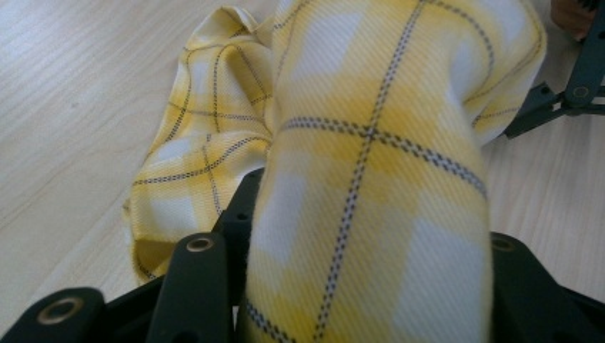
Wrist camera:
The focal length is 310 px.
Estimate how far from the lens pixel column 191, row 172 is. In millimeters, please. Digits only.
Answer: 110
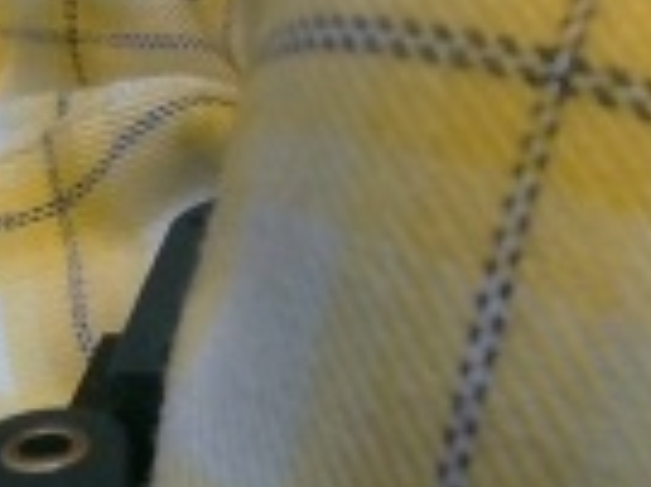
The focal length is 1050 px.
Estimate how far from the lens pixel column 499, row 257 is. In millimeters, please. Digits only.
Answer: 55
